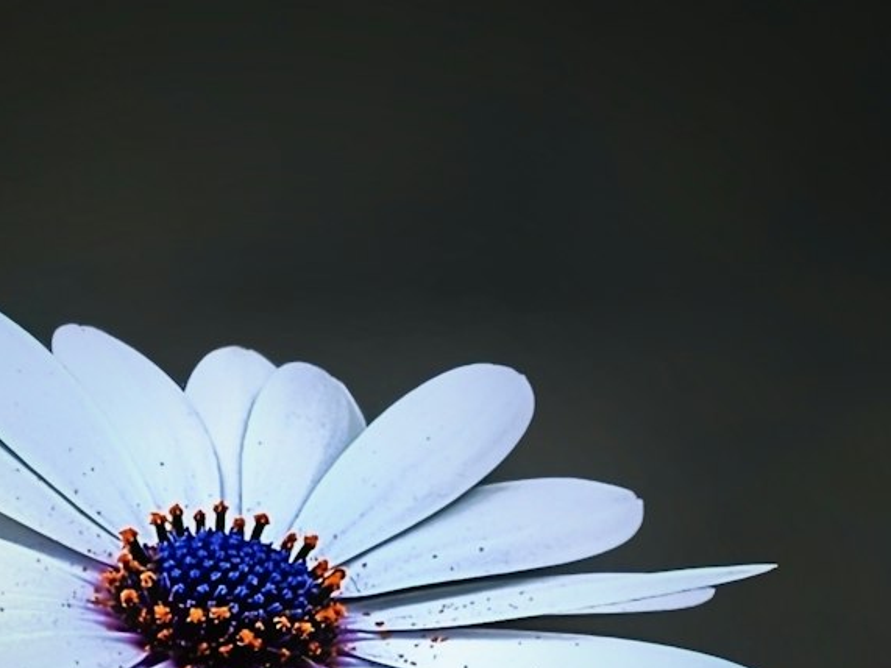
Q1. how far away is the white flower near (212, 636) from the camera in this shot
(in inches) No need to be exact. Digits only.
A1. 8

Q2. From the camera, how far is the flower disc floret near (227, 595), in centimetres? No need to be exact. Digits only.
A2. 19

